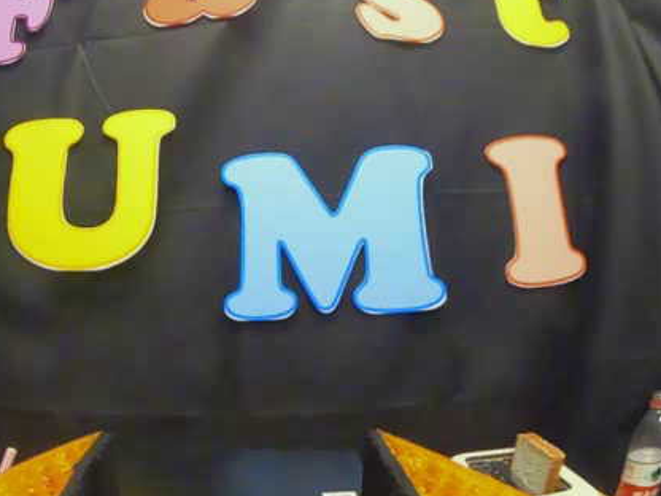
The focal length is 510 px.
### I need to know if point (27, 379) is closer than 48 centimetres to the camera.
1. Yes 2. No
2. No

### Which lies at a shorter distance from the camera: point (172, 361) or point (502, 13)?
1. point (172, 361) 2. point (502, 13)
1. point (172, 361)

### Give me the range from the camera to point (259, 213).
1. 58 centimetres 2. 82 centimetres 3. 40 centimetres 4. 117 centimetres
2. 82 centimetres

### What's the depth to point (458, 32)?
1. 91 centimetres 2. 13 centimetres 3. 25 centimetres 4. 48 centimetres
1. 91 centimetres

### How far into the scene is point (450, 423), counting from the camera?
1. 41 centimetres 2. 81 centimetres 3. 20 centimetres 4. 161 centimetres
2. 81 centimetres

